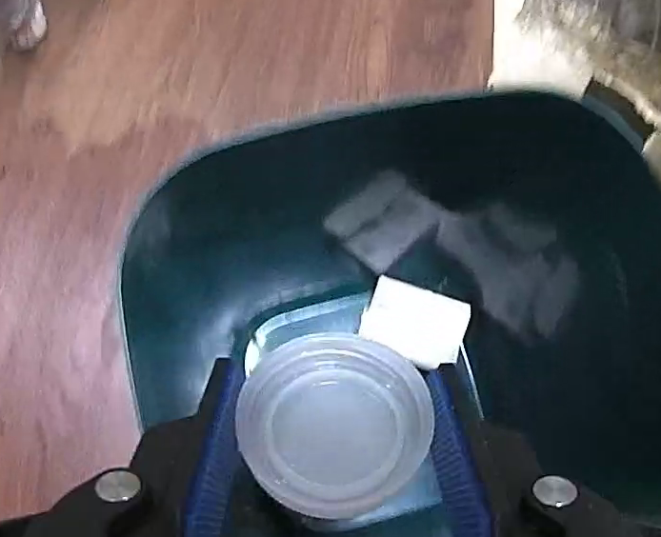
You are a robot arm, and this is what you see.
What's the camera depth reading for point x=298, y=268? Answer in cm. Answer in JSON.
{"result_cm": 43.2}
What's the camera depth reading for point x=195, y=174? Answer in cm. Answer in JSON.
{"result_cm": 21.5}
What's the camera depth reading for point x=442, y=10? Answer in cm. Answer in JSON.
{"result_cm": 58.0}
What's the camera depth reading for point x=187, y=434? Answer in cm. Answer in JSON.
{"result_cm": 9.5}
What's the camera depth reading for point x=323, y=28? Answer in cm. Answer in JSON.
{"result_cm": 56.2}
